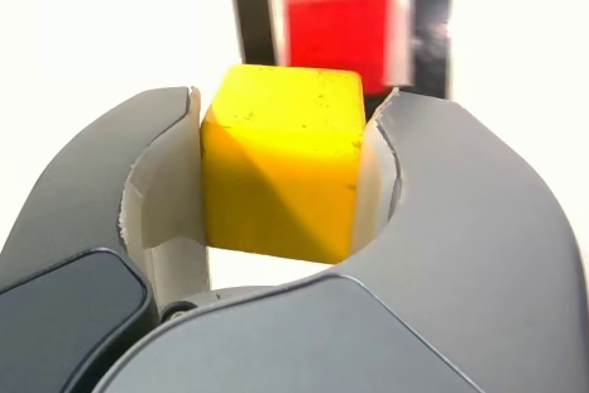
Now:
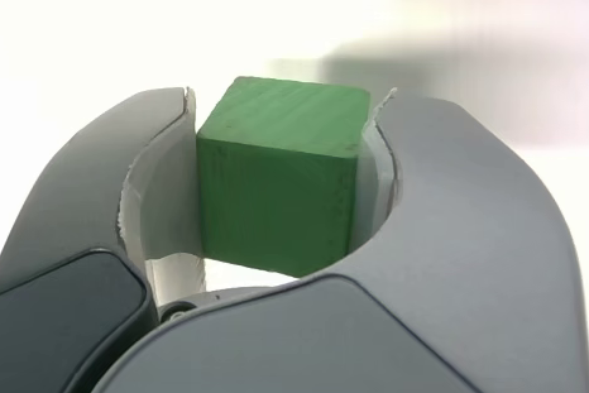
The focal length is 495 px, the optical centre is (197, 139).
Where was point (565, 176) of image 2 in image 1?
out of view
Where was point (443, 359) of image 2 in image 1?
on the gripper
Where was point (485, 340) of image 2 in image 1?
on the gripper
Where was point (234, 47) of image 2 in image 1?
out of view
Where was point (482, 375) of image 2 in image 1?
on the gripper
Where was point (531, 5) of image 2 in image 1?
out of view
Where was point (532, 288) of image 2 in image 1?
on the gripper
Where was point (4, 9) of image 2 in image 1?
out of view
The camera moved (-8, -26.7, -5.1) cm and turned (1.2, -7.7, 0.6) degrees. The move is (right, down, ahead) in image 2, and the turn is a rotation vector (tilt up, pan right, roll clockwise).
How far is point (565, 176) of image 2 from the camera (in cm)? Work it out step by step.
Match in image 1: out of view, so can't triangulate
Estimated depth ≈ 17.8 cm
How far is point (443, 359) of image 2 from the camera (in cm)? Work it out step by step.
Match in image 1: it moves with the camera, so can't triangulate
Estimated depth ≈ 5.3 cm
